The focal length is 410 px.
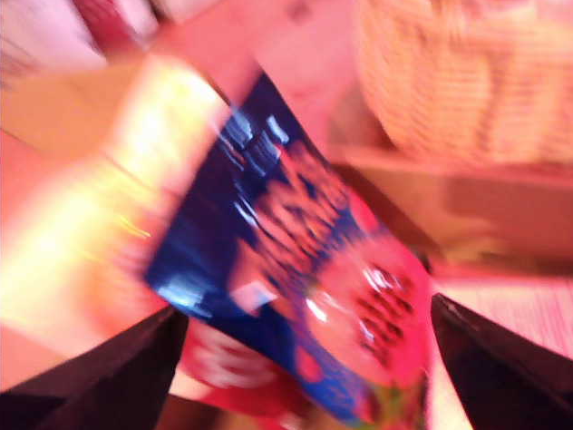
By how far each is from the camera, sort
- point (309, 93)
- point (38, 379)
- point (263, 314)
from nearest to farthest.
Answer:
point (38, 379) → point (263, 314) → point (309, 93)

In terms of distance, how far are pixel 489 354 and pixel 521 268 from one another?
0.121 m

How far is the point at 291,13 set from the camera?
14.54 inches

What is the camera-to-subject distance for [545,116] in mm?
166

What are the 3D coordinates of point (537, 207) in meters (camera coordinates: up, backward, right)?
(0.004, -0.194, 0.119)

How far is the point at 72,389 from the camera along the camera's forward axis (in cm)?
8.1

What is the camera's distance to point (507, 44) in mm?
159

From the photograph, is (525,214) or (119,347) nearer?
(119,347)

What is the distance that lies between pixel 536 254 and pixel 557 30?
4.17 inches

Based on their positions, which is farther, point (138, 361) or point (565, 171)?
point (565, 171)

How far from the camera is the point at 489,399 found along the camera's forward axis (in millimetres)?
98

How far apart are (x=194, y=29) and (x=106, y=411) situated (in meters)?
0.358

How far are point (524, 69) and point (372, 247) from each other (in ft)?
0.302

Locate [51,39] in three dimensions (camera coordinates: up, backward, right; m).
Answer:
(0.156, -0.371, -0.209)

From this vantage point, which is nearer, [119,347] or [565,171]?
[119,347]

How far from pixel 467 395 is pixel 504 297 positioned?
0.320ft

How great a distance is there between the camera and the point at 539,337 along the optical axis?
0.581 ft

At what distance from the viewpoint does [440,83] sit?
189 millimetres

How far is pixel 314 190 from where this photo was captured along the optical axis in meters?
0.150

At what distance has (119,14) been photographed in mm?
412

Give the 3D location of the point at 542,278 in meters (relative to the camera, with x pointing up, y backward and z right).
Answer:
(-0.030, -0.194, 0.122)

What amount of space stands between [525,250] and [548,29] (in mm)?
105

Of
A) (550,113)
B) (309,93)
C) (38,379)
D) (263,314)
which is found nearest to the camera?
(38,379)
